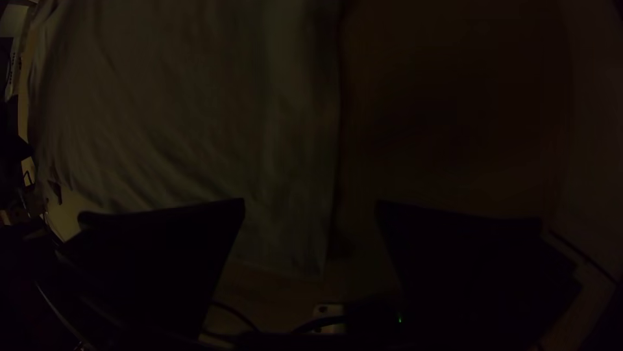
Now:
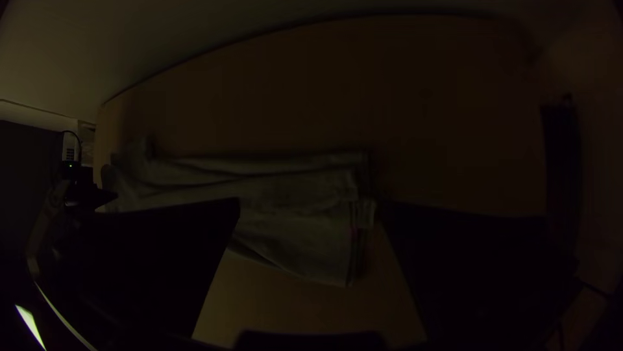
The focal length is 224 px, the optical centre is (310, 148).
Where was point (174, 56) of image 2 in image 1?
out of view
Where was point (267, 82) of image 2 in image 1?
out of view
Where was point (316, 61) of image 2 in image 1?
out of view
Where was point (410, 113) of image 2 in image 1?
out of view
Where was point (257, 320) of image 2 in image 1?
[130, 120]
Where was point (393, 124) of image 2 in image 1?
out of view
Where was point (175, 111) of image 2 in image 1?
out of view
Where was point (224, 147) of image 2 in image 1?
out of view
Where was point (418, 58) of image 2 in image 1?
out of view
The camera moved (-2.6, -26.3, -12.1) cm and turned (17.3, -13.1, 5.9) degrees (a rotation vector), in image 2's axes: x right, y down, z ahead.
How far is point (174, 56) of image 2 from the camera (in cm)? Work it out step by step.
In image 1: out of view, so can't triangulate
Depth by eye ≈ 40.9 cm
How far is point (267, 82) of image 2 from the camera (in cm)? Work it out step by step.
In image 1: out of view, so can't triangulate
Depth by eye ≈ 33.0 cm
